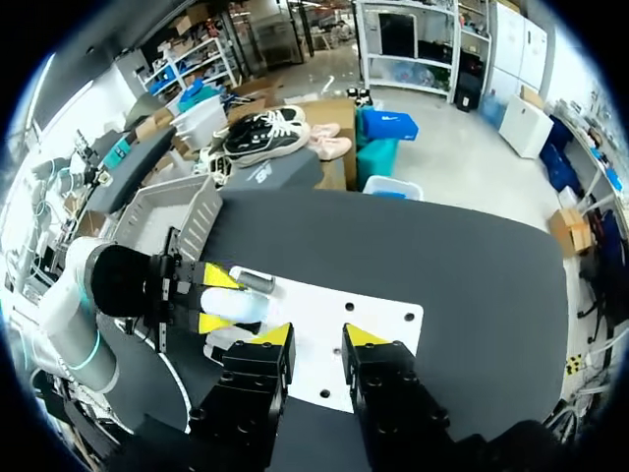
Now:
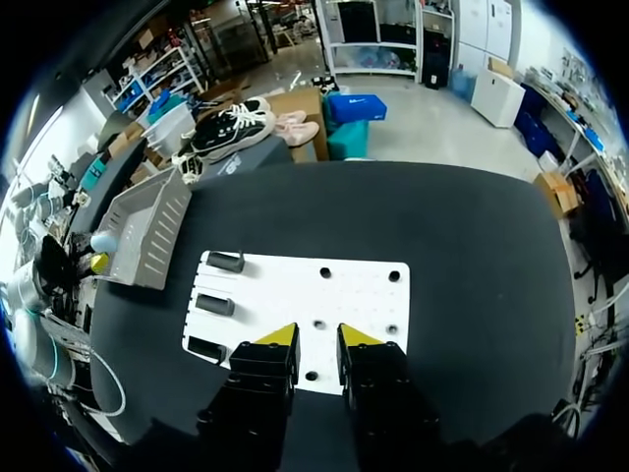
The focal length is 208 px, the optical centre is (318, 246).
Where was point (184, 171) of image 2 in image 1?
[212, 170]
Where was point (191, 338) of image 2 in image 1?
[215, 348]
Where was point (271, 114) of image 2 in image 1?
[306, 125]
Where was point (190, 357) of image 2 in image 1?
[211, 364]
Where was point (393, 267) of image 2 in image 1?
[409, 309]
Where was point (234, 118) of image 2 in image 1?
[269, 125]
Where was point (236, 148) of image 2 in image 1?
[268, 156]
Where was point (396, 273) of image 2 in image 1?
[411, 315]
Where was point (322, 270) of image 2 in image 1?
[347, 305]
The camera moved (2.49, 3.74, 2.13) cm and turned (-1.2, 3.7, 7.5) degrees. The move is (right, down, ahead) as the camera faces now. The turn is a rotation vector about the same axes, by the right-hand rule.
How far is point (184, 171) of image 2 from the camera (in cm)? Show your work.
In image 1: (212, 170)
Lens distortion: too large to triangulate
Depth by eye ≈ 67.8 cm
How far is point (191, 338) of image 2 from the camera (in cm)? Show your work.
In image 1: (215, 348)
Lens distortion: too large to triangulate
Depth by eye ≈ 21.5 cm
